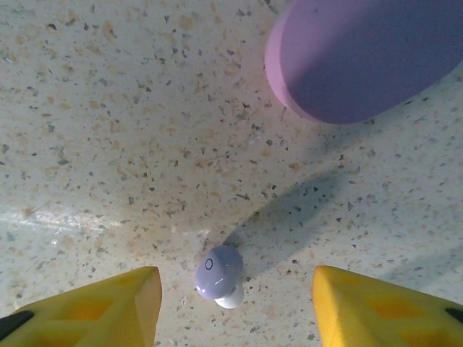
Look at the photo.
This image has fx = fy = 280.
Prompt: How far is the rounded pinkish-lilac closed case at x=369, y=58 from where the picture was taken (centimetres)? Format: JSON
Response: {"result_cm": 7.3}

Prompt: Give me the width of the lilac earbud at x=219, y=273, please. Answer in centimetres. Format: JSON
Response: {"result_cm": 1.9}

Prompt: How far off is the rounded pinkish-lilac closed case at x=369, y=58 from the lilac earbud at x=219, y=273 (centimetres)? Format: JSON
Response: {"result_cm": 8.2}

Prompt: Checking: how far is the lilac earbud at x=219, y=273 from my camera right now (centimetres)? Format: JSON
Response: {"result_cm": 10.2}

